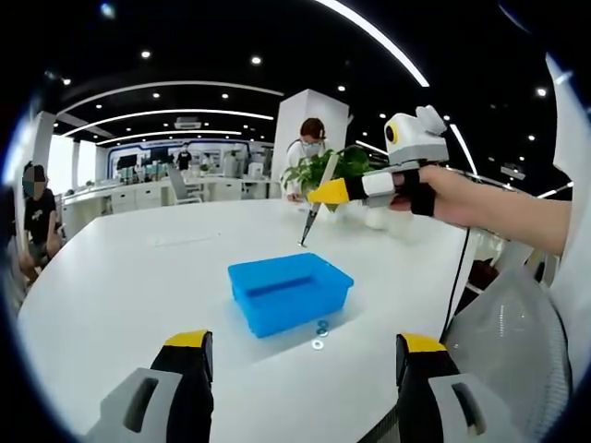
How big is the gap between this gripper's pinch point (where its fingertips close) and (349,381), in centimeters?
13.1

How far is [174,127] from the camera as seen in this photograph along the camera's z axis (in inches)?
145.31

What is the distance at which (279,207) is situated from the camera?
1.034m

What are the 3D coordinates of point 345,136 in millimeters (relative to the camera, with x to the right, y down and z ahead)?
(726, -1931, 3168)

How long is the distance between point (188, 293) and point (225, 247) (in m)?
0.208

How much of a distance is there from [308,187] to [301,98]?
2920 millimetres

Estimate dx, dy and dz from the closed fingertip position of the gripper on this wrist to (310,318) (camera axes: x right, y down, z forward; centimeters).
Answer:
(0.3, 5.8, 15.8)

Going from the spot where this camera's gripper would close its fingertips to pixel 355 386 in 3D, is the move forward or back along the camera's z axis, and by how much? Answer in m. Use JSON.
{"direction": "forward", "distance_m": 0.056}

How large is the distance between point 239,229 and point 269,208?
1.256 ft

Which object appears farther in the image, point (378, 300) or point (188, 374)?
point (378, 300)

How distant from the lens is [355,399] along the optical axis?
0.155m

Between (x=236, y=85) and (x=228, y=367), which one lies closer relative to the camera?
(x=228, y=367)

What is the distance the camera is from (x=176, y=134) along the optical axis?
3.797 metres

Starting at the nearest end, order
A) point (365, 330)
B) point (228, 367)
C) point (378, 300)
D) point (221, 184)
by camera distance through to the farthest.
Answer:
point (228, 367), point (365, 330), point (378, 300), point (221, 184)

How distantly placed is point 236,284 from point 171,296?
0.466 feet

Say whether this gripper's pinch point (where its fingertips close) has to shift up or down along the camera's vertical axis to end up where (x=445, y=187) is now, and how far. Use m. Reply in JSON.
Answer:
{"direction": "up", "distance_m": 0.118}

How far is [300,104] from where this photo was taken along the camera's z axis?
8.888ft

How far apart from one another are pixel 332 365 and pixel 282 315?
92mm

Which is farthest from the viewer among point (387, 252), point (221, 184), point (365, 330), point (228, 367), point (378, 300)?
point (221, 184)

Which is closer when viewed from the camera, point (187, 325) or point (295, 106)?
point (187, 325)

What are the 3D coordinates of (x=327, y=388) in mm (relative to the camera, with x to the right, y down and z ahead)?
(23, 164, 170)

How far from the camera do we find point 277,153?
130.99 inches

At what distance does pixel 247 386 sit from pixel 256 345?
6.3 centimetres

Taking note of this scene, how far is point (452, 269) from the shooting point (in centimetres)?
50.3

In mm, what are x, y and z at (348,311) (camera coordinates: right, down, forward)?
(70, 118, 305)

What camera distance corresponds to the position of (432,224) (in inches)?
46.73

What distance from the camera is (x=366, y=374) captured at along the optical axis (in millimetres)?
188
